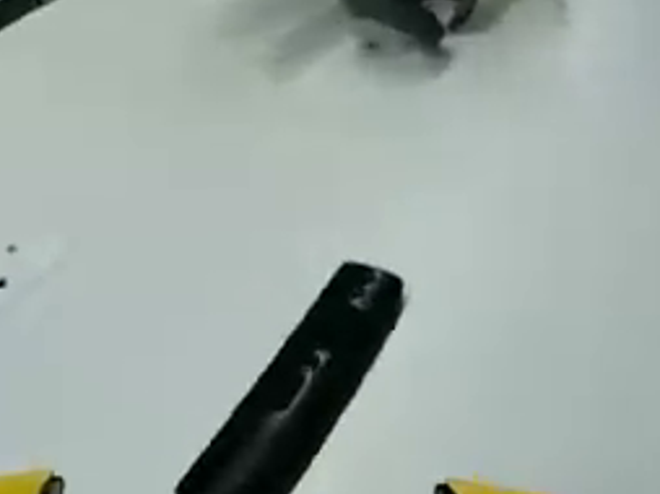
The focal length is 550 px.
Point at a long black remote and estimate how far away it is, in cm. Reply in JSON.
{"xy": [271, 438], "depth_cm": 22.1}
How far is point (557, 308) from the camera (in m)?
0.251
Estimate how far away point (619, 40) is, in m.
0.450
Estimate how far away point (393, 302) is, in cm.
26.9
